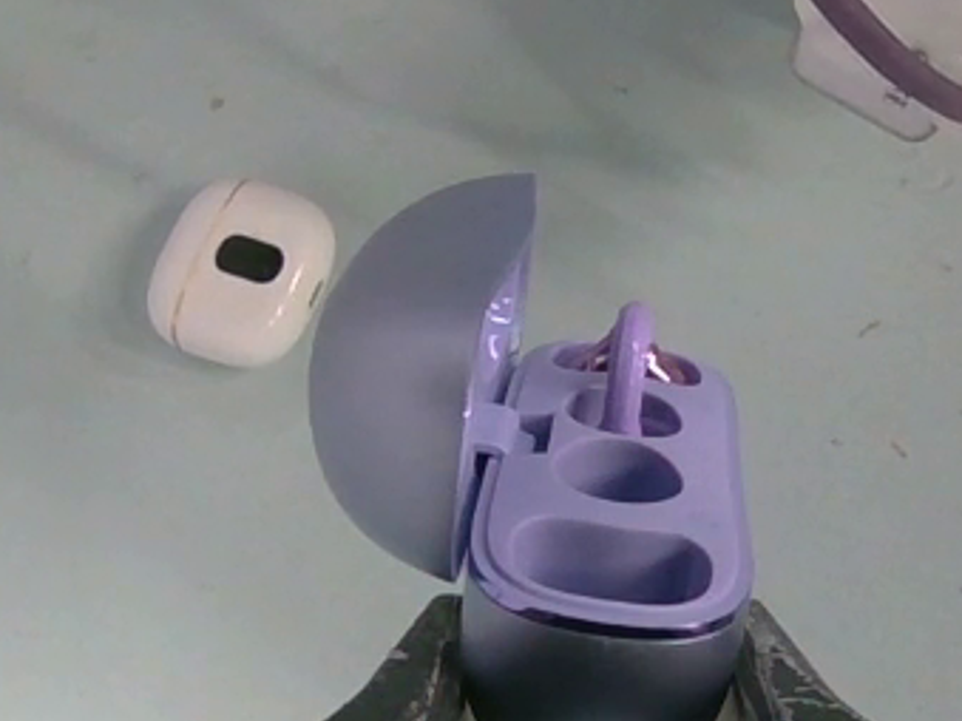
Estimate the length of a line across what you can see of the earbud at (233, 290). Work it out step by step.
Physical span: about 5.3 cm
Edge pixels: (204, 356), (279, 188)
Span in the image = sqrt((279 - 204)^2 + (356 - 188)^2) = 184 px
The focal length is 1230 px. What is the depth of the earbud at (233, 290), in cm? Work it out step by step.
Distance from the camera = focal length * physical span / span in the image = 1230 * 5.3 / 184 = 35.4 cm
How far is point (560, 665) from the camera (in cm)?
11.0
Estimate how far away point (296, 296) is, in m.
0.34
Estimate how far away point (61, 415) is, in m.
0.35
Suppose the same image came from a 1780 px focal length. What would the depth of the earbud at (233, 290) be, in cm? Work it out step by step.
Distance from the camera = focal length * physical span / span in the image = 1780 * 5.3 / 184 = 51.3 cm
